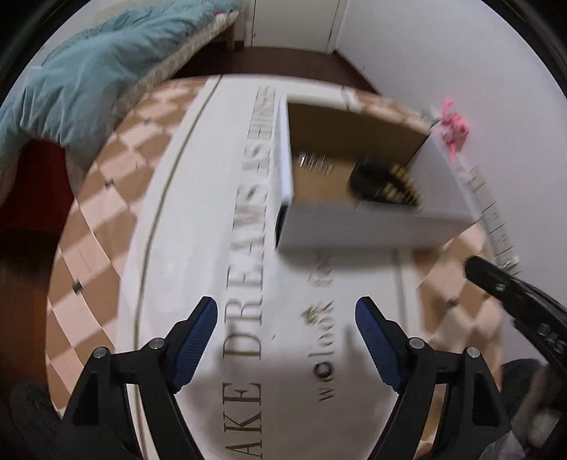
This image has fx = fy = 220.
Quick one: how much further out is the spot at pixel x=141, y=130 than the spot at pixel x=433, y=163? Around 3.3 cm, I think.
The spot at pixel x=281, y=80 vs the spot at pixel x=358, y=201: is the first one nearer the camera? nope
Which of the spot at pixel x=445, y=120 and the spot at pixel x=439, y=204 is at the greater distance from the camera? The spot at pixel x=445, y=120 is the farther one.
